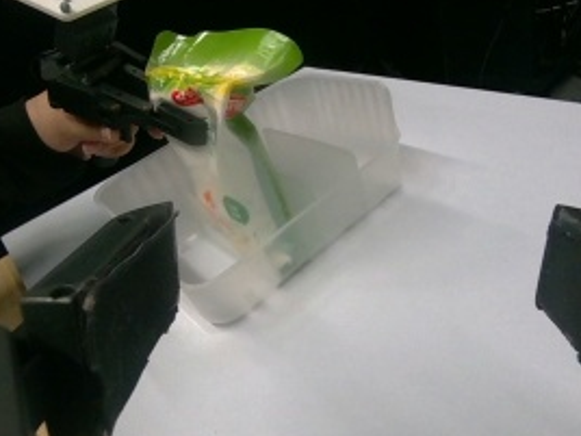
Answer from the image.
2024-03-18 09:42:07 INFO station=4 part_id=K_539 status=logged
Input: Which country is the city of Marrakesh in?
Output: Morocco
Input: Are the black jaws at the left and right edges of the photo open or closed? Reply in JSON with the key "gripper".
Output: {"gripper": "open"}
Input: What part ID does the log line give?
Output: K_539
Input: Which of these is closer to the viewer: the pouch at pixel x=228, y=155 or the spot at x=300, y=402?
Output: spot at x=300, y=402
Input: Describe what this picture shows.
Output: A hand working a black gripper holds a green and white plastic packet in a translucent divided bin on a white table.
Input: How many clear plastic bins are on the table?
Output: One bin
